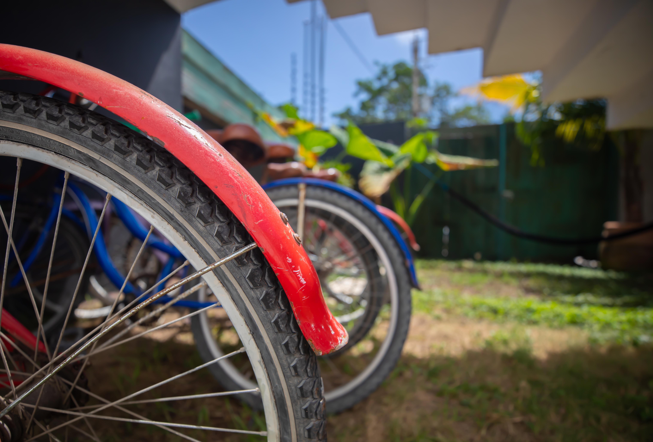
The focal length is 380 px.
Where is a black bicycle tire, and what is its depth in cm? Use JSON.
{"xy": [401, 288], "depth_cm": 107.3}
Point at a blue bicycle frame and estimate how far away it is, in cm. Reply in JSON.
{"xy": [102, 244], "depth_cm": 111.0}
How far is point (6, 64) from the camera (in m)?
0.614
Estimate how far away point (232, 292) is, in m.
0.621
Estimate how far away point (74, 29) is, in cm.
137.8
